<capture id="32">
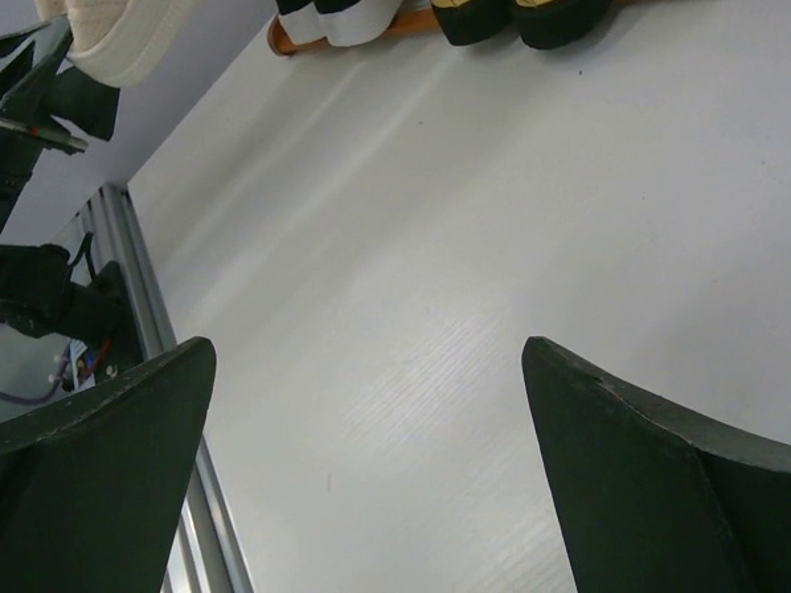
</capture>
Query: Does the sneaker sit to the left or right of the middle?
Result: Left
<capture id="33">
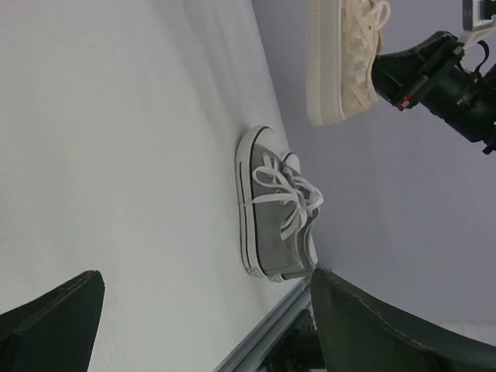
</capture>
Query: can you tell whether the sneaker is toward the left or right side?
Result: Right
